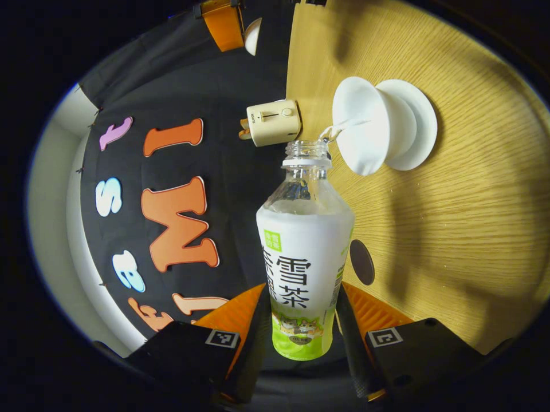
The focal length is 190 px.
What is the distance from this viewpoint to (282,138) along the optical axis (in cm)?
54.2

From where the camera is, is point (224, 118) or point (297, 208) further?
point (224, 118)

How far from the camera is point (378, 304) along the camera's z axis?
0.09m

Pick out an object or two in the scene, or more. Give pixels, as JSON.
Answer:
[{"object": "white teacup", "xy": [361, 123]}, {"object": "labelled water bottle", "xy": [303, 240]}, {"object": "dark coaster", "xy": [361, 262]}]

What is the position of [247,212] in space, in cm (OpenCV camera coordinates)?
(-9.1, 2.5, 60.6)

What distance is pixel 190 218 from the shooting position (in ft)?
1.89

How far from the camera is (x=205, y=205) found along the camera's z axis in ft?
1.94

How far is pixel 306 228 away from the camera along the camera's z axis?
3.20 inches

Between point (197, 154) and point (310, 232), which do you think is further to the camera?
point (197, 154)

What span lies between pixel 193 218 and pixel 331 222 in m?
0.58

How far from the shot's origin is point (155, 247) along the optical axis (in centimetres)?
54.9

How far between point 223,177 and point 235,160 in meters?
0.09

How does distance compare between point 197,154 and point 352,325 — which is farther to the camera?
point 197,154

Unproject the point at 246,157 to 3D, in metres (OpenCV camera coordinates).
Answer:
(-0.113, -0.209, 0.666)

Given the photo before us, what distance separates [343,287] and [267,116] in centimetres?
52.6

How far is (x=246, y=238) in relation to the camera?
583 mm

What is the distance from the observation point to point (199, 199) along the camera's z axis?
59.7 cm

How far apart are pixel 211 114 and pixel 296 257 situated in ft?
2.35
